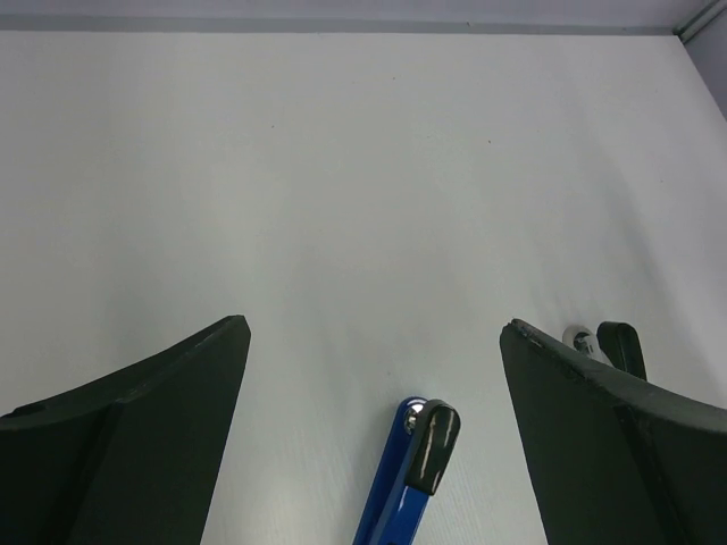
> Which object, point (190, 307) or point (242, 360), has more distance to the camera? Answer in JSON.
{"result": "point (190, 307)"}
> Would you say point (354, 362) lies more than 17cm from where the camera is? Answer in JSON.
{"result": true}
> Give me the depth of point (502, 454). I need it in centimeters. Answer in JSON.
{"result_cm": 39.7}
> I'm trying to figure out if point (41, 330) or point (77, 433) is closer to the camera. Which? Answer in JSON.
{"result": "point (77, 433)"}
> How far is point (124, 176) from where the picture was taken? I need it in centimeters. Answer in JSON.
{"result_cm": 38.9}
